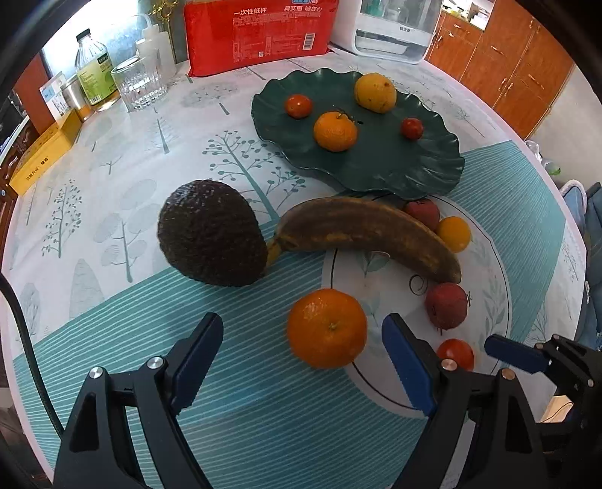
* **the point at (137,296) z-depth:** 14.3 cm.
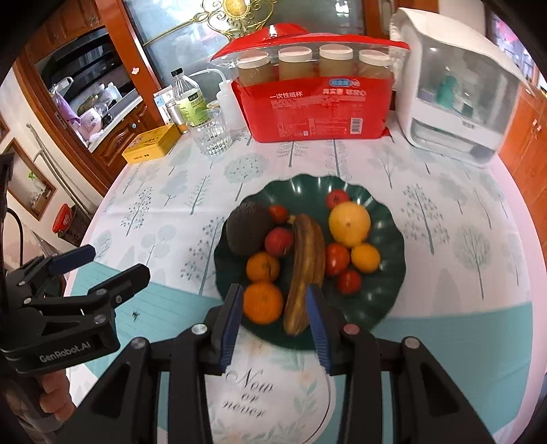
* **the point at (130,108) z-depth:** 107.6 cm.
